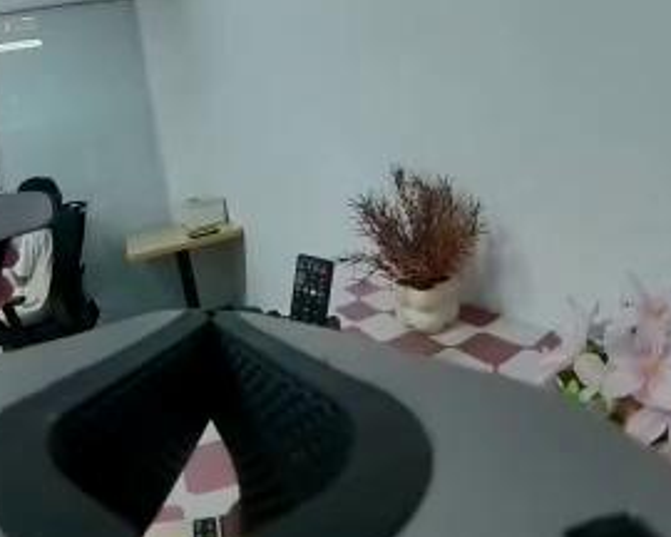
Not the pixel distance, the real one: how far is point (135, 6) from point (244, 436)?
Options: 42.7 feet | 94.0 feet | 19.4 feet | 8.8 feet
8.8 feet
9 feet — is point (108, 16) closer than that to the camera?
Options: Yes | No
Yes
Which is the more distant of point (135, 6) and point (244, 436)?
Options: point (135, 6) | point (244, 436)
point (135, 6)
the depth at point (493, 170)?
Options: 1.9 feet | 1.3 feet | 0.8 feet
1.9 feet
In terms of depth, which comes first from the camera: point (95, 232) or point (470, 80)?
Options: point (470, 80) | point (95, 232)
point (470, 80)
